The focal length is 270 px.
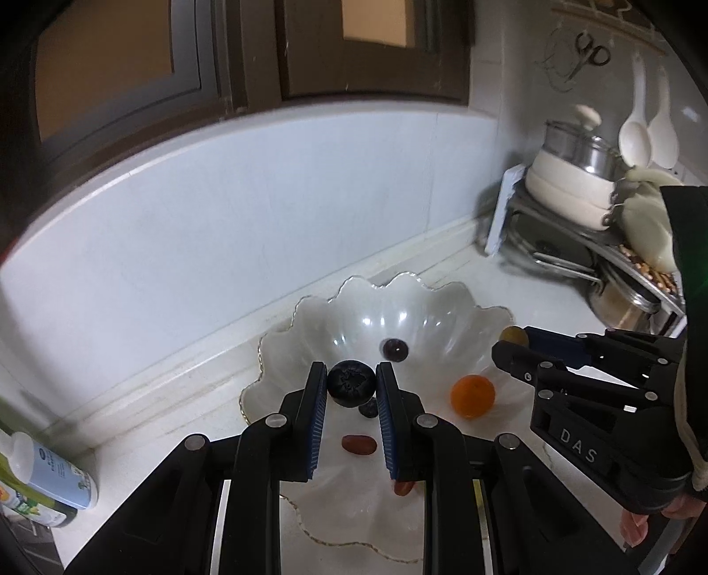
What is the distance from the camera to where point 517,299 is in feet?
1.230

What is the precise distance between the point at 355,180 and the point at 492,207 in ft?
1.224

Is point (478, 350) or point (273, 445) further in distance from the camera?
point (478, 350)

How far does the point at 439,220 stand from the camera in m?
0.405

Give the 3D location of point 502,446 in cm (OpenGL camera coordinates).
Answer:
(4.2, -4.1, -5.9)

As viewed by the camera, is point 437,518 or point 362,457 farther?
point 362,457

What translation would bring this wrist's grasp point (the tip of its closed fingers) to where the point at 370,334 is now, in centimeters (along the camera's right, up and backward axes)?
(2.2, -0.5, -17.7)

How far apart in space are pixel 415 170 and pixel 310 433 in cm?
32.7

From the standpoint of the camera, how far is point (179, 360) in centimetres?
25.0

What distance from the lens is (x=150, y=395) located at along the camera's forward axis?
0.232m

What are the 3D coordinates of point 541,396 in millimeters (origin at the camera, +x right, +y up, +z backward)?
(79, -40, -88)

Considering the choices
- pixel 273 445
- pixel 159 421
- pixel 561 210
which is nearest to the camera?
pixel 273 445

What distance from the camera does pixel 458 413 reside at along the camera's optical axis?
0.236 metres

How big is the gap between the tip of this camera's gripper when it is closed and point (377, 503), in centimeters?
14.8

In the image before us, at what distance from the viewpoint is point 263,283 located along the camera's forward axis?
0.275m

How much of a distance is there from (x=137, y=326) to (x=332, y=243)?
22.7cm

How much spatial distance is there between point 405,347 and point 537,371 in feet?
0.615

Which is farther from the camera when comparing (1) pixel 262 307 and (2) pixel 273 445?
(1) pixel 262 307

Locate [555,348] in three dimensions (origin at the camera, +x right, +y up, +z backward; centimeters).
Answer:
(12.9, -3.1, -13.5)

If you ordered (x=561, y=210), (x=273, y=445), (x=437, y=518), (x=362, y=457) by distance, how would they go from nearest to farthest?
(x=437, y=518) → (x=273, y=445) → (x=362, y=457) → (x=561, y=210)

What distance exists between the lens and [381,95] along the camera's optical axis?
285 millimetres

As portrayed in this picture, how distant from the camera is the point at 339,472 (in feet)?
0.682

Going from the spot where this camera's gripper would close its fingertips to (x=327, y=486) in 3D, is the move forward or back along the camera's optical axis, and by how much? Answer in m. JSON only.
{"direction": "forward", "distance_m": 0.061}

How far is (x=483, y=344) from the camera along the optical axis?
27.3cm

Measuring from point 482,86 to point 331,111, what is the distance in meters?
0.344

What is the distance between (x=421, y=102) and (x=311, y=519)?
0.487 meters

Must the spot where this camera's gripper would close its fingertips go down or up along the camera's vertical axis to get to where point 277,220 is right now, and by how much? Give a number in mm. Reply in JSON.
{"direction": "up", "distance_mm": 109}
